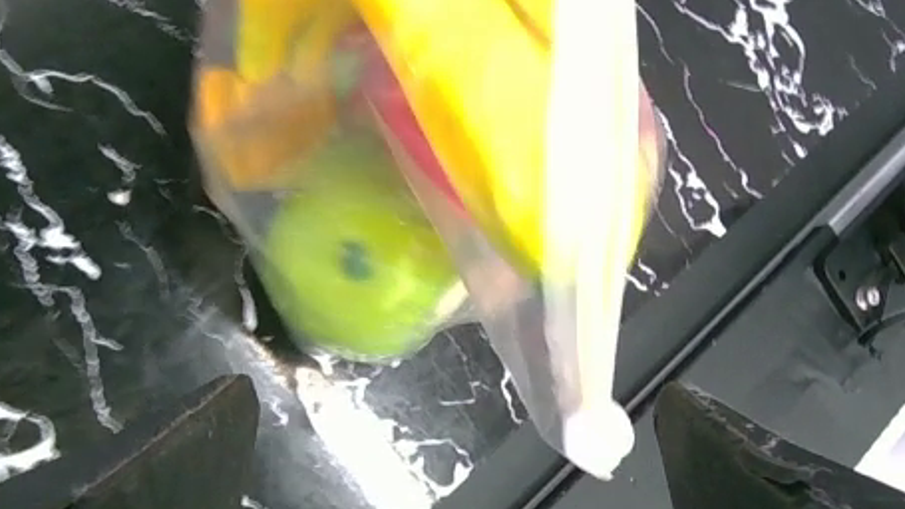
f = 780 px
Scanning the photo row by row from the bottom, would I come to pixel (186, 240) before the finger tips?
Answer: No.
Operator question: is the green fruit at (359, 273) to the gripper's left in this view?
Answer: Yes
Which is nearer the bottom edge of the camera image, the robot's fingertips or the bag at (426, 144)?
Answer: The robot's fingertips are nearer the bottom of the camera image than the bag at (426, 144).
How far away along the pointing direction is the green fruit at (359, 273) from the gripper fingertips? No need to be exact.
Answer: The green fruit at (359, 273) is 9 centimetres ahead.
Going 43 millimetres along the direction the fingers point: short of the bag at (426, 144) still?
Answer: Yes
